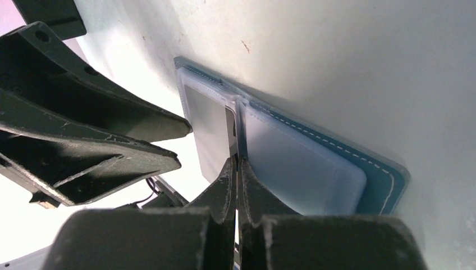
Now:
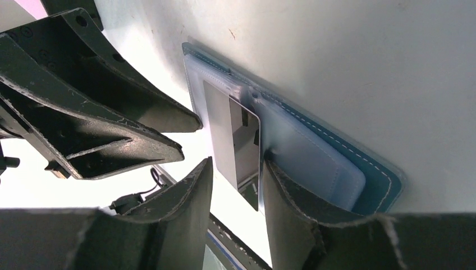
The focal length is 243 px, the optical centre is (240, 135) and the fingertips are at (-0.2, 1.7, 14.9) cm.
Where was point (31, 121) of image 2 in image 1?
[7, 154]
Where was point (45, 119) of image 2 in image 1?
[23, 149]
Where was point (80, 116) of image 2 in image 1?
[63, 140]
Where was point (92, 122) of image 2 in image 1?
[77, 145]
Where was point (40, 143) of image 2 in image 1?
[20, 176]
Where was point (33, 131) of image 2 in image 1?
[11, 164]
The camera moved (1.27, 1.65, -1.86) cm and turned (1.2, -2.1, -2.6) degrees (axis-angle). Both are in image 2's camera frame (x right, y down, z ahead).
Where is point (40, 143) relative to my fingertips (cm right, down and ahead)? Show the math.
Match in image 1: (20, 176)
Lens distortion: small
Corrected for the turn = (20, 176) rotated by (-1.2, 2.1, 2.6) degrees = (33, 170)
Disparity in y = 170 - 143 = 27 px
Pixels from centre = 170 - 135 = 35 px
Depth = (focal length * move down - pixels from centre * move ahead) / disparity = (243 * 1.65 - 35 * (-1.86)) / 27 = (400.95 - (-65.1)) / 27 = 466.05 / 27 = 17.3 cm
Right of the camera ~ -14.5 cm
Down from the camera ~ 0.6 cm
Offset = (right, down, depth) - fingertips = (-14.5, 0.6, 17.3) - (-0.2, 1.7, 14.9) = (-14.3, -1.1, 2.4) cm
Would closing now pinch that exact spot? no
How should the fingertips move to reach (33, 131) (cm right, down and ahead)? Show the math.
Match in image 1: (11, 164)
Lens distortion: small
Corrected for the turn = (11, 164) rotated by (-1.2, 2.1, 2.6) degrees = (26, 158)
Disparity in y = 158 - 131 = 27 px
Pixels from centre = 158 - 135 = 23 px
Depth = (focal length * move down - pixels from centre * move ahead) / disparity = (243 * 1.65 - 23 * (-1.86)) / 27 = (400.95 - (-42.78)) / 27 = 443.73 / 27 = 16.4 cm
Right of the camera ~ -14.2 cm
Down from the camera ~ -0.3 cm
Offset = (right, down, depth) - fingertips = (-14.2, -0.3, 16.4) - (-0.2, 1.7, 14.9) = (-14.0, -2.0, 1.5) cm
Would closing now pinch that exact spot? no
